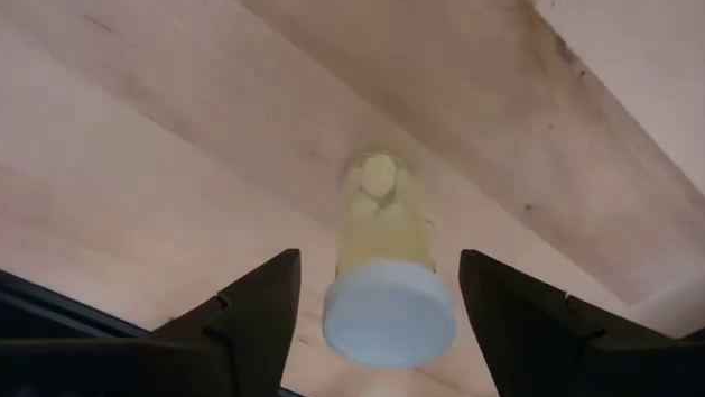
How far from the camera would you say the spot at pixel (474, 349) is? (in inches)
~6.4 inches

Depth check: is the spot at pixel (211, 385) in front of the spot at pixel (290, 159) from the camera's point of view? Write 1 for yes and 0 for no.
1

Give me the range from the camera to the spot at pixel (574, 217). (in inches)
~4.7 inches

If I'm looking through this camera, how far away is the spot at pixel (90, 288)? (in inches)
~6.5 inches

